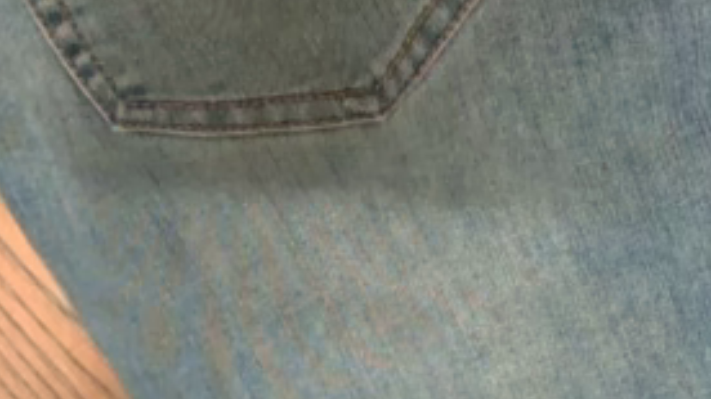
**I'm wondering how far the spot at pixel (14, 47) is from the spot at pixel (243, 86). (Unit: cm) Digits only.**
6.5

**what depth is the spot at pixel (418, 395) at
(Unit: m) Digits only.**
0.249

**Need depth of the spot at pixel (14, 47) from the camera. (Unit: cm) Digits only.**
21.9

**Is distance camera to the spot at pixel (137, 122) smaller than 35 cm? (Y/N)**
Y.

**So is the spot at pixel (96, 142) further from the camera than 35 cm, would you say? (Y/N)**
N.

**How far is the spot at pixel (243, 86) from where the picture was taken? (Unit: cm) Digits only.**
21.9

